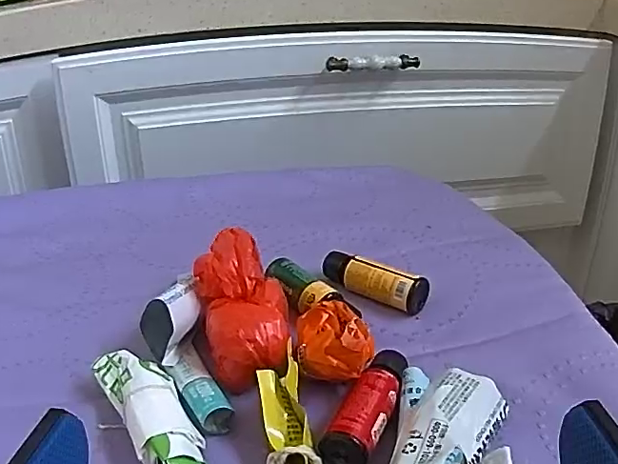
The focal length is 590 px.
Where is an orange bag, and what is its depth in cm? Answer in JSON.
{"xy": [335, 342], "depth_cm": 27.6}
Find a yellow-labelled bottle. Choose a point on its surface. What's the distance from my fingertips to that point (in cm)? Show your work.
Where the fingertips would meet: at (319, 405), depth ≈ 13.1 cm
Yellow-labelled bottle: at (376, 282), depth ≈ 36.0 cm
Forward = object depth − fingertip depth = 36.0 − 13.1 = 22.9 cm
Right of the fingertips ≈ 3.5 cm
Down from the fingertips ≈ -1.6 cm
Distance = √(forward² + right² + down²) = √(22.9² + 3.5² + (-1.6)²) = 23.2 cm
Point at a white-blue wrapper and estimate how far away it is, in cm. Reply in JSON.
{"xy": [443, 439], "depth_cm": 22.9}
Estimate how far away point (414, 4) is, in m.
0.710
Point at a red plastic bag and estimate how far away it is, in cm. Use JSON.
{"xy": [243, 323], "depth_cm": 28.7}
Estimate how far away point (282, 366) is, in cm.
28.8
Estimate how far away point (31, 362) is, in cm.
31.3
